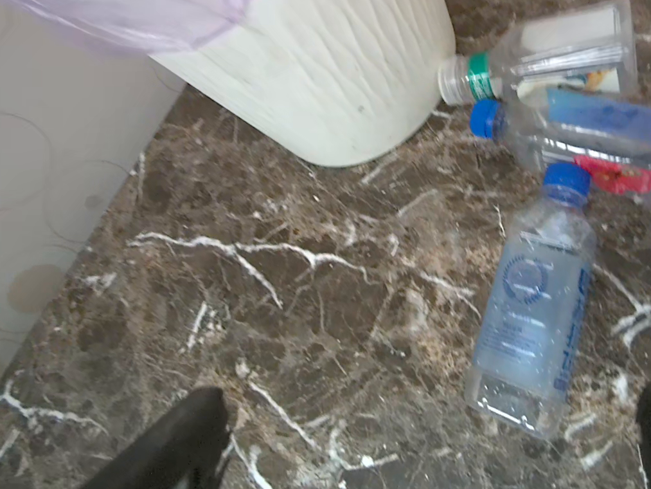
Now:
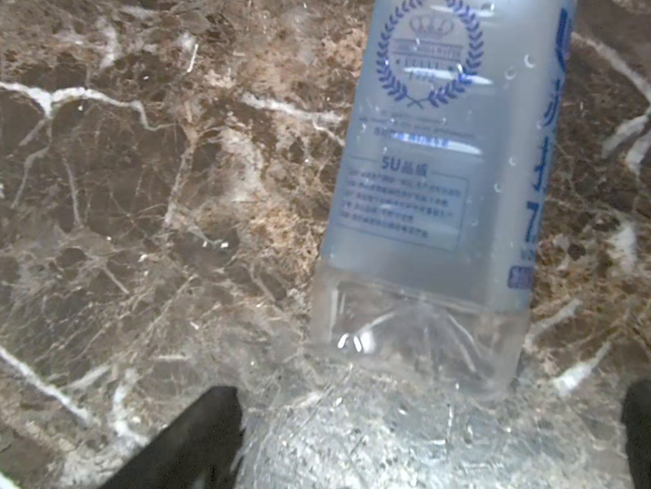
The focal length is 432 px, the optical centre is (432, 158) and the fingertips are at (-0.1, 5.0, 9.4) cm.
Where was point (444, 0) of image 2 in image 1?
[532, 259]
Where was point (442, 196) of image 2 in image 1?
[527, 342]
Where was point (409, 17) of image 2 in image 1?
[517, 263]
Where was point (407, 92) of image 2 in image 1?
[515, 295]
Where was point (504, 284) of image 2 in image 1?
[552, 386]
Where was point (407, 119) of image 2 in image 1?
[514, 306]
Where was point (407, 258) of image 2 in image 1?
[511, 367]
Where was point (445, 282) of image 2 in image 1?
[526, 380]
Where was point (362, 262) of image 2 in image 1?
[491, 366]
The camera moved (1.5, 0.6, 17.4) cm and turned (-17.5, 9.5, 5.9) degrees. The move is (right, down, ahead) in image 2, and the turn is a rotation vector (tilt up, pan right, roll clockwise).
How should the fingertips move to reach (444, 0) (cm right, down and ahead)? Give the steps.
In image 1: (532, 259)
Lens distortion: small, but non-square pixels can throw off triangulation
Depth by eye ≈ 10.9 cm
Right of the camera ≈ 0.3 cm
Down from the camera ≈ -3.7 cm
Offset = (right, down, depth) − fingertips = (0.3, -3.7, 10.9) − (-0.1, 5.0, 9.4) = (0.4, -8.7, 1.5) cm
Would closing now pinch that exact spot? no
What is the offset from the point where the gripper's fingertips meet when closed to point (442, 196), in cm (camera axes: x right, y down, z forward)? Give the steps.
In image 1: (527, 342)
Lens distortion: small, but non-square pixels can throw off triangulation
Depth by eye ≈ 10.3 cm
Right of the camera = (x − centre x) × depth / focal length = (442 − 432) × 10.3 / 432 = 0.2 cm
Down from the camera = (y − centre y) × depth / focal length = (196 − 158) × 10.3 / 432 = 0.9 cm
Offset = (right, down, depth) − fingertips = (0.2, 0.9, 10.3) − (-0.1, 5.0, 9.4) = (0.3, -4.1, 0.9) cm
Would closing now pinch that exact spot? no
